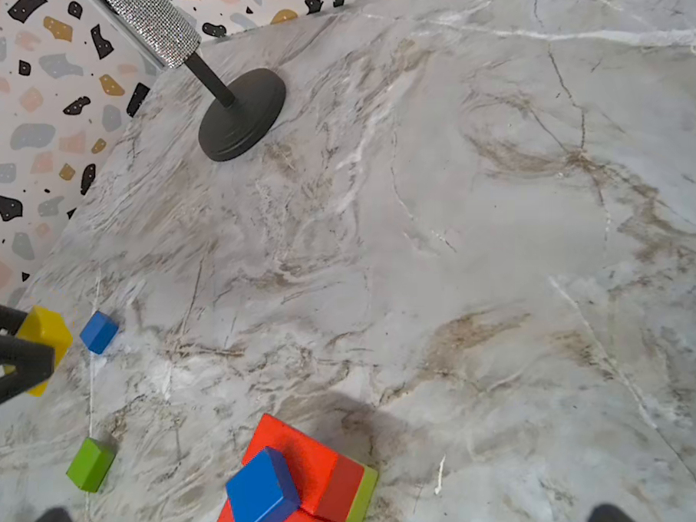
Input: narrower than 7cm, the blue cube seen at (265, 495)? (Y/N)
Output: Y
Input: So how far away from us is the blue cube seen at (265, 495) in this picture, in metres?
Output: The blue cube seen at (265, 495) sits about 0.254m away.
